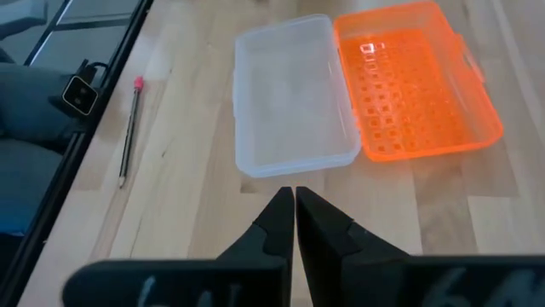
The straight-line distance between the gripper tips and the lid at (295, 130) is 24 centimetres.
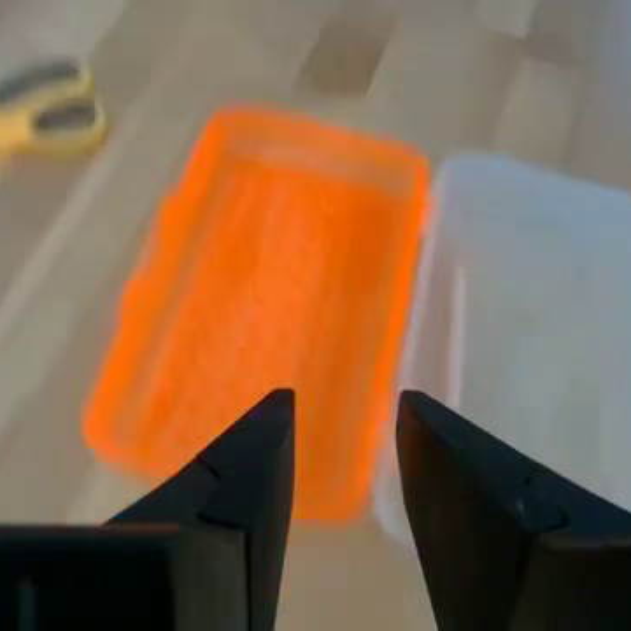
The straight-line distance between the gripper tips and the orange lid at (265, 298) is 22 centimetres.
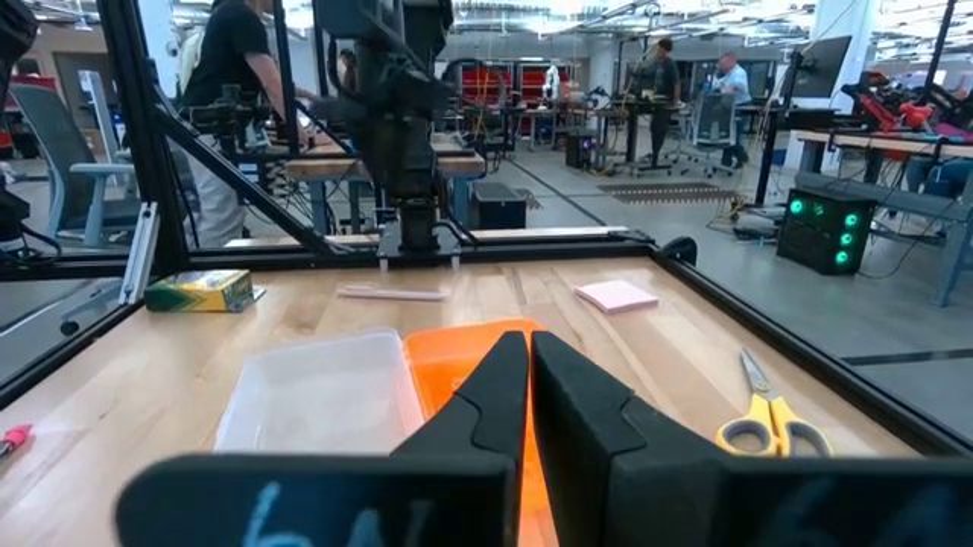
The straight-line distance between the gripper tips and the yellow-handled scissors is 36 centimetres.
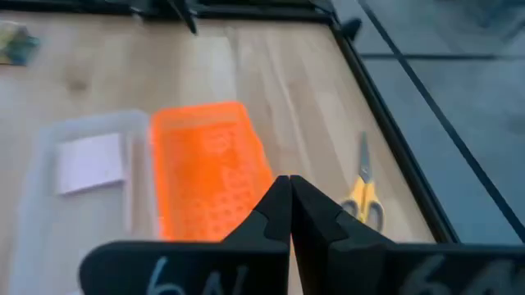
The straight-line distance between the gripper tips and the yellow-handled scissors is 31 centimetres.
